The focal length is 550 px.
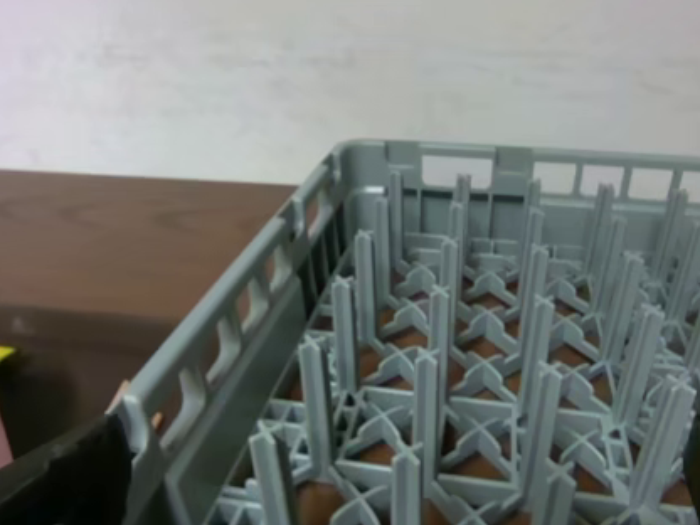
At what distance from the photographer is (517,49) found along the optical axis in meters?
0.524

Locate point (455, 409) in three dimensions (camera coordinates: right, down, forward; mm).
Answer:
(62, 86, 316)

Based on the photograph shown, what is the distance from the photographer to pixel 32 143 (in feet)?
2.351

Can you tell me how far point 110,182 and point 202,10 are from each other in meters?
0.238

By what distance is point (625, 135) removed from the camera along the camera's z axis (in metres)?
0.535

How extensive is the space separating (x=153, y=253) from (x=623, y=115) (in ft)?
1.572

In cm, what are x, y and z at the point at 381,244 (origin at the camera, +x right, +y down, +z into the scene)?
(2.4, -1.3, 39.6)

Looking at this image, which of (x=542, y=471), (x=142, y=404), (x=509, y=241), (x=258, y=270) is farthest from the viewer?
(x=509, y=241)

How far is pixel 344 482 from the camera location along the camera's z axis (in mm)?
271

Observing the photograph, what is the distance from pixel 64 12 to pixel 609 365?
2.129 ft

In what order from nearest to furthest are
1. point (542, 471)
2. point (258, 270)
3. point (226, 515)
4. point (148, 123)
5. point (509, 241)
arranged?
point (542, 471) < point (226, 515) < point (258, 270) < point (509, 241) < point (148, 123)

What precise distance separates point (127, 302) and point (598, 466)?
36.7cm

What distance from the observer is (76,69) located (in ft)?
2.142

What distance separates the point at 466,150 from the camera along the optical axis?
452mm

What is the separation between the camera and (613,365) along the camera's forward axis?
0.331 m

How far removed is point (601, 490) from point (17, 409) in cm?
34.1

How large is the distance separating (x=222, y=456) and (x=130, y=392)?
78mm

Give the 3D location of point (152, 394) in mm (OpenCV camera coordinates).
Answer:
(-77, 52, 224)

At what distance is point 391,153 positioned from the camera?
47.3 centimetres

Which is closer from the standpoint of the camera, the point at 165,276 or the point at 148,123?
the point at 165,276

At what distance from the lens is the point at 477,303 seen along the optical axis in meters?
0.412

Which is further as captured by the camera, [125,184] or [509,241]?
[125,184]

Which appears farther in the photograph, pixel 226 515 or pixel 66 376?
pixel 66 376
